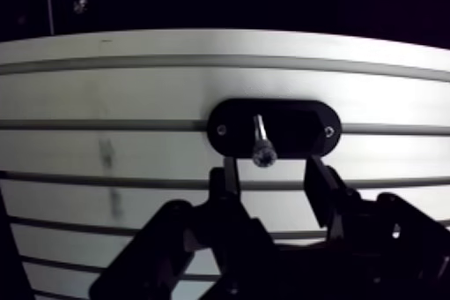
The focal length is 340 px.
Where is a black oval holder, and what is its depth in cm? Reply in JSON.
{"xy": [310, 132], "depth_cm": 24.9}
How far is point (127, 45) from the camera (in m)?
0.245
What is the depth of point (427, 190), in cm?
27.5
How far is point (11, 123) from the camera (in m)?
0.271
